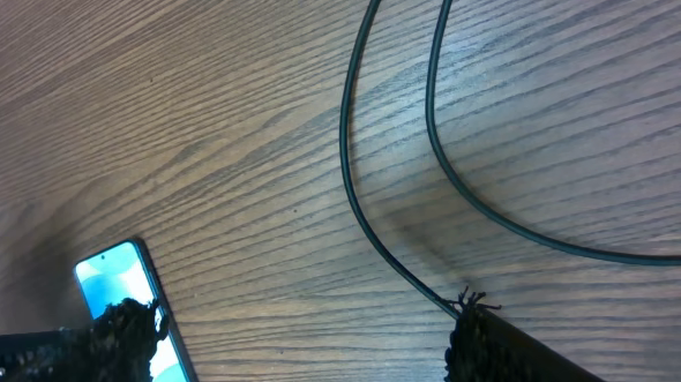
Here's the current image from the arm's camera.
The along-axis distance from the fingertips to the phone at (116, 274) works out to 16cm.
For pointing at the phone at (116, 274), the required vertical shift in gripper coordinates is down.
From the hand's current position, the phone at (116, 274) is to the left.
